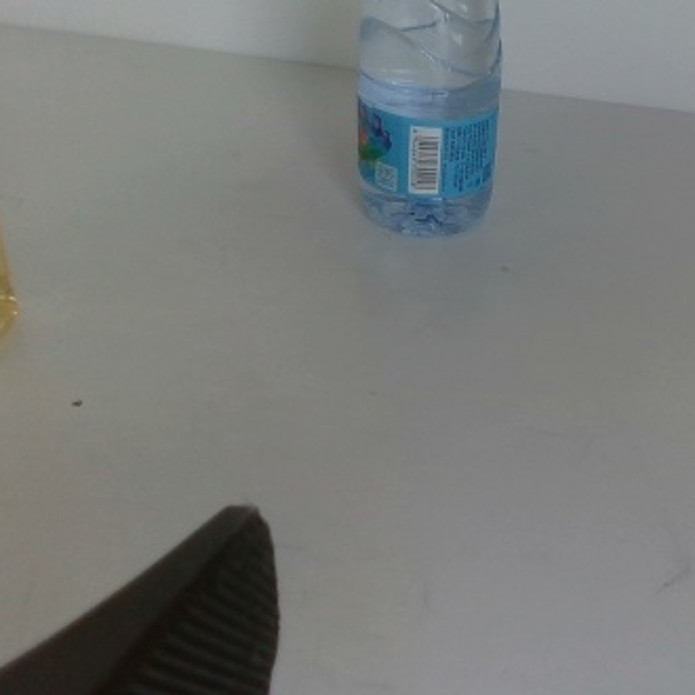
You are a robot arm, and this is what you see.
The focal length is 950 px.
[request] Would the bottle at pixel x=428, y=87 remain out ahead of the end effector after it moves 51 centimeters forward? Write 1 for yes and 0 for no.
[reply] 0
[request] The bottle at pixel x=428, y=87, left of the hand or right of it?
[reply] Left.
